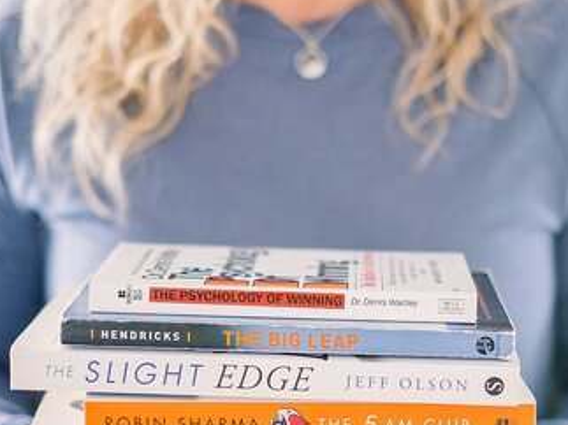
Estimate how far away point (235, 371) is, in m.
0.744
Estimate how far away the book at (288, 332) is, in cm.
74.4
